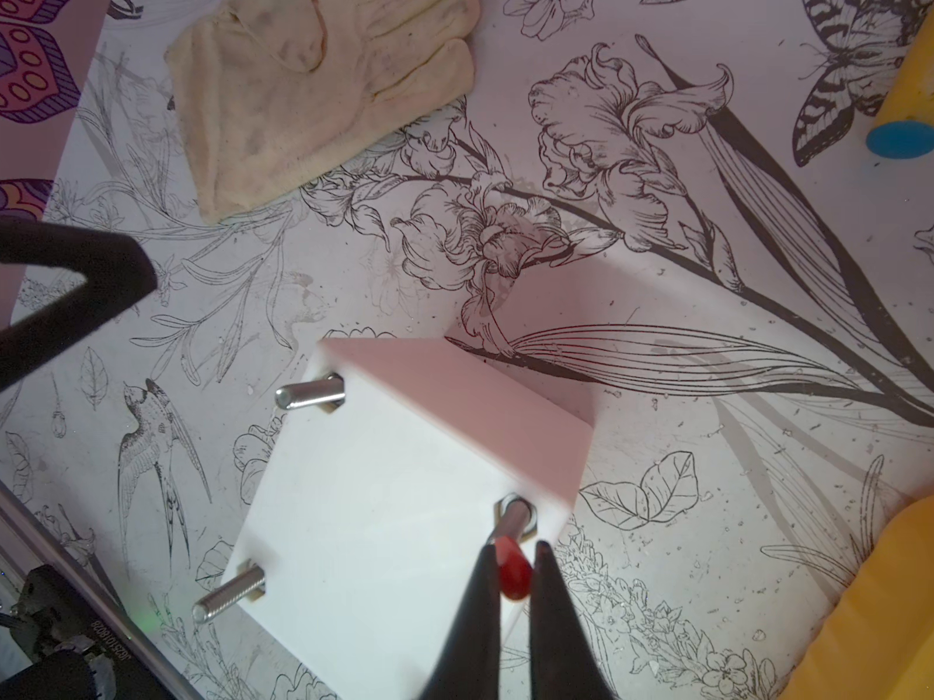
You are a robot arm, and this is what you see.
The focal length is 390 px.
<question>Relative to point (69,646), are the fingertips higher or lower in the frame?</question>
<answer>Higher</answer>
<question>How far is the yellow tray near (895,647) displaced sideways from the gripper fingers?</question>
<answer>Right 14.2 cm</answer>
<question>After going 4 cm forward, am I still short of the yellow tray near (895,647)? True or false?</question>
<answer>False</answer>
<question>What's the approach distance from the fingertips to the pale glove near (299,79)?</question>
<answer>25.5 cm</answer>
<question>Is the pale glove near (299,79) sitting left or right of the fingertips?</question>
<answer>Left</answer>
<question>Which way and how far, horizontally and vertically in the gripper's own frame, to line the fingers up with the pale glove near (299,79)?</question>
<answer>Left 14.9 cm / up 11.9 cm</answer>
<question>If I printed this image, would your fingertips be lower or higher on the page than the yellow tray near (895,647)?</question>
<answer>Higher</answer>
